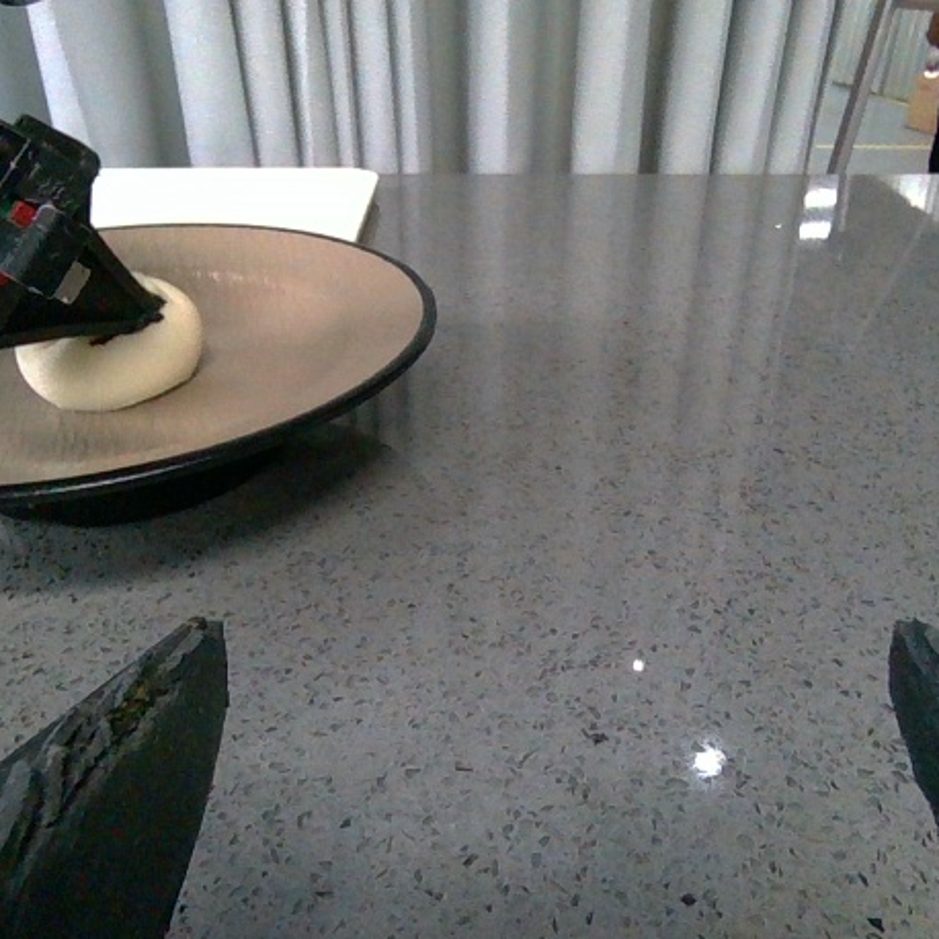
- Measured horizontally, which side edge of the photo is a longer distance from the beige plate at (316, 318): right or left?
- right
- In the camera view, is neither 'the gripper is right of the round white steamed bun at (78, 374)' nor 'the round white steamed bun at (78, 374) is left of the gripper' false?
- yes
